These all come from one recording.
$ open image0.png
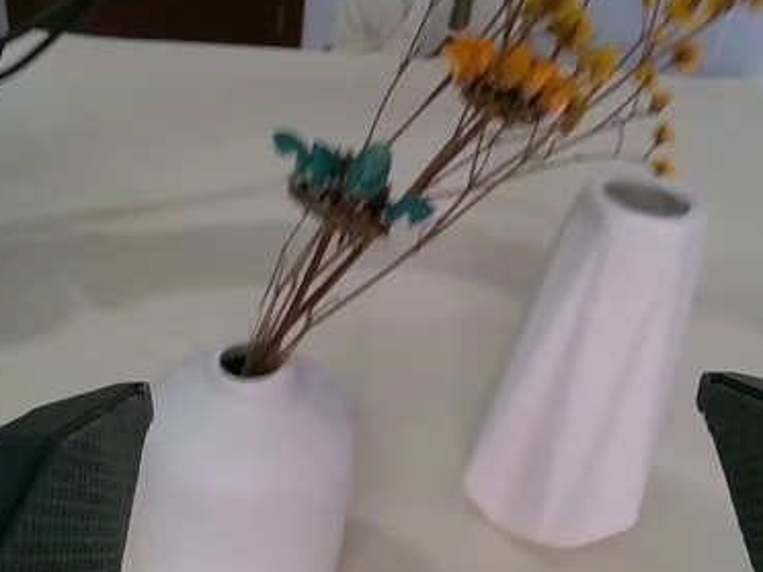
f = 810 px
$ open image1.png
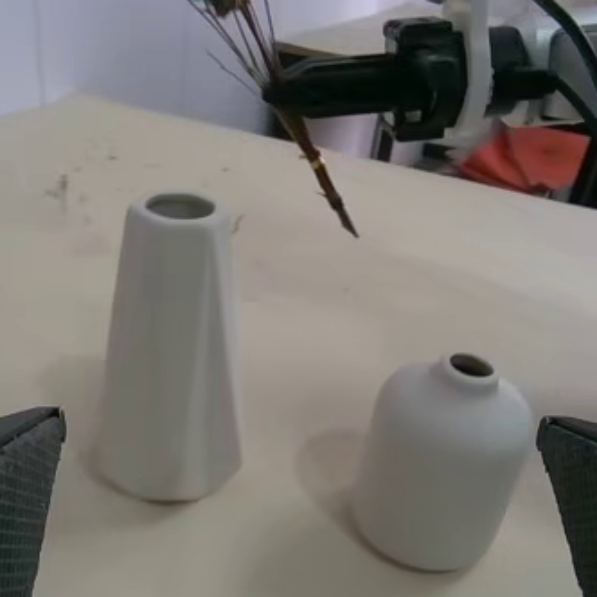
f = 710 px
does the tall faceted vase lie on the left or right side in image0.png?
right
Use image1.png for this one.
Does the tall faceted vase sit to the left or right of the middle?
left
